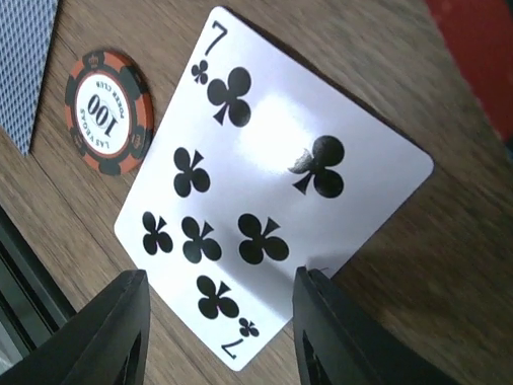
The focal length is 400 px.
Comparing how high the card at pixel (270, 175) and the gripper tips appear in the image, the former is higher.
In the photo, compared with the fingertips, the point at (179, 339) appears lower.
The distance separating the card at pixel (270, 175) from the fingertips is 0.03 metres.
